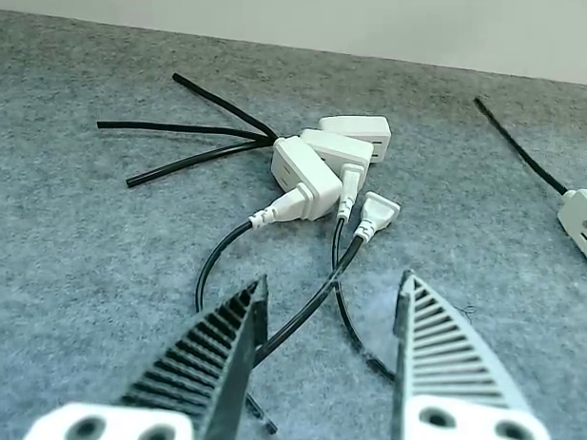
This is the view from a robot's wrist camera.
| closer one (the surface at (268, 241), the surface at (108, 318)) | The surface at (108, 318). |
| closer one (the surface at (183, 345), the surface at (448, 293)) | The surface at (183, 345). |
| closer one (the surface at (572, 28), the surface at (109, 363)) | The surface at (109, 363). |
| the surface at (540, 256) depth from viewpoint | 10.7 inches. |
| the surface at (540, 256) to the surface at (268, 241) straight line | 6.8 inches. |
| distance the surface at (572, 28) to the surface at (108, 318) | 18.8 inches. |
